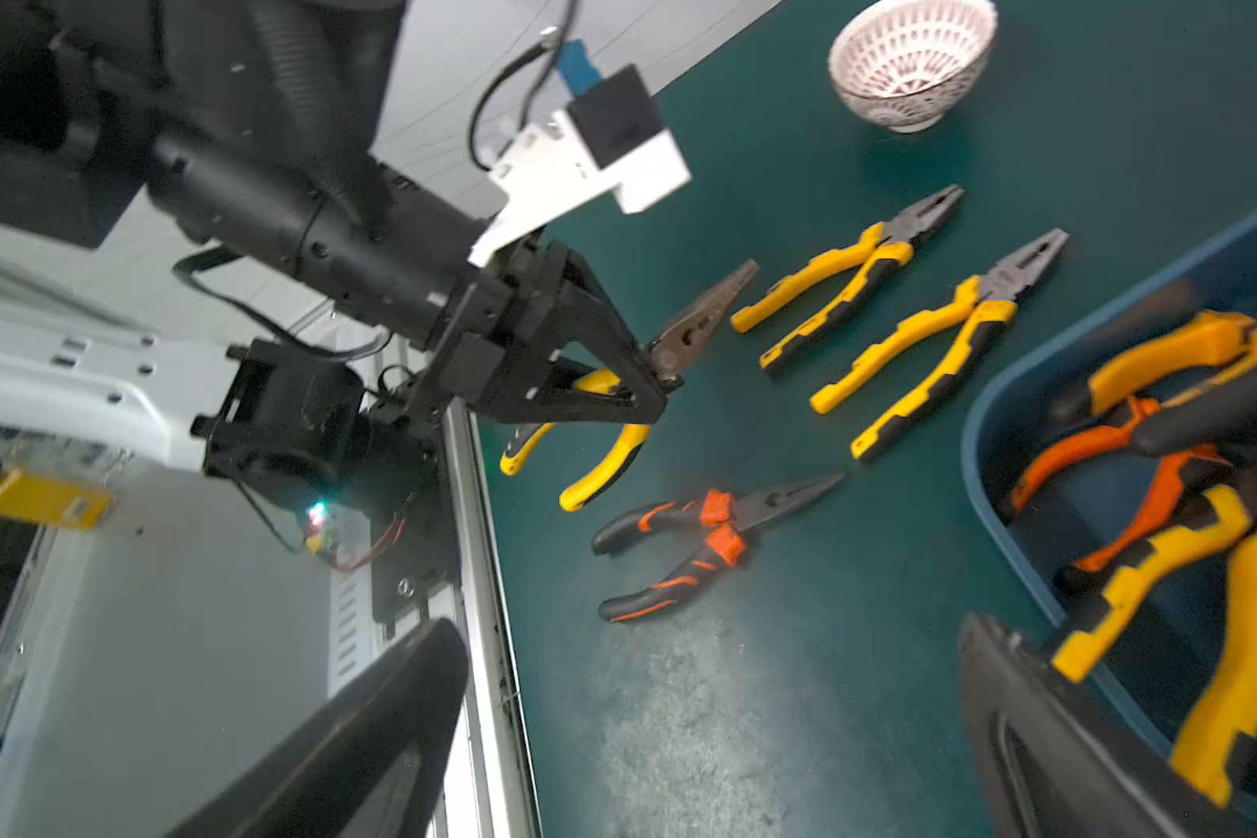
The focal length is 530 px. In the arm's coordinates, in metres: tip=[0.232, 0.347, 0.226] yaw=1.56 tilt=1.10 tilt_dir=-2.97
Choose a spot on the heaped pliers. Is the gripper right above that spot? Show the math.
Heaped pliers: at (887, 244)
Going straight down, the gripper lands at: (848, 715)
Error right in the picture: about 0.069 m
Error up in the picture: about 0.254 m
Picture right, in the arm's axes = (cos(yaw), sin(yaw)) = (cos(1.56), sin(1.56)) = (0.011, 1.000)
Picture up, in the arm's axes = (-sin(yaw), cos(yaw)) = (-1.000, 0.011)
Move = error right * picture right + error up * picture up = 0.069 * (0.011, 1.000) + 0.254 * (-1.000, 0.011) = (-0.253, 0.072) m
New position = tip + move = (0.232, 0.347) + (-0.253, 0.072) = (-0.021, 0.419) m
Length of the move = sqrt((-0.253)^2 + 0.072^2) = 0.263 m
Lined up (within 0.02 m)? 0.263 >= 0.02, so no
